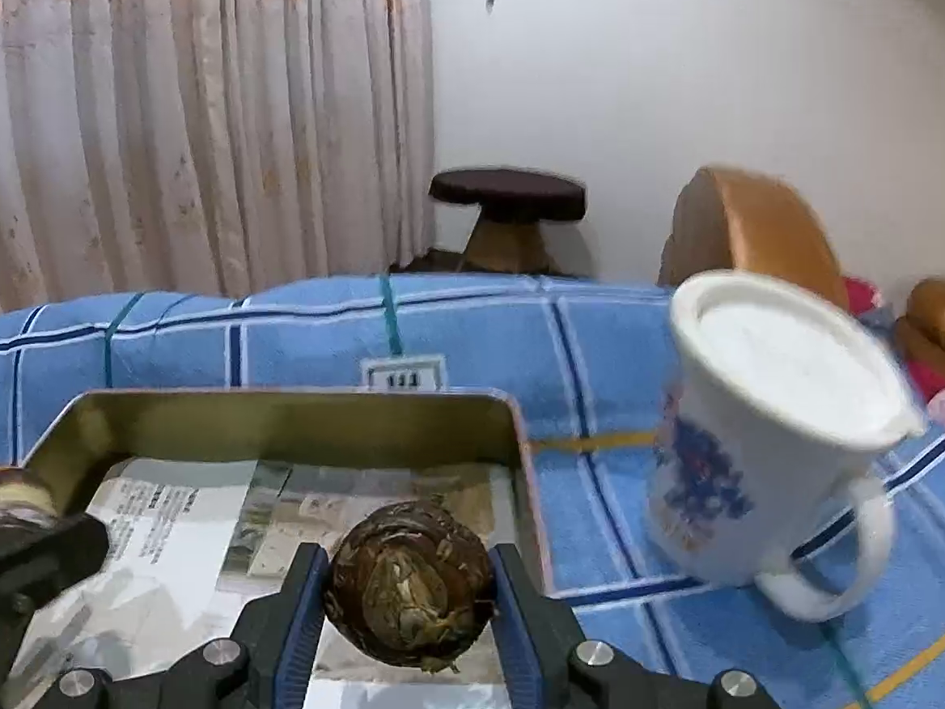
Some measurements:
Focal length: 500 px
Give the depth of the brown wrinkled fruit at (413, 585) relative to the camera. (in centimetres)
9.9 cm

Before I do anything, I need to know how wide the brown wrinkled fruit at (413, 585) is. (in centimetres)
3.7 cm

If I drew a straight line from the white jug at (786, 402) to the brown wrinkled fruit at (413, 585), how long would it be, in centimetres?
11.4 cm

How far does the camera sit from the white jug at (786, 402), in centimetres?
10.9 cm

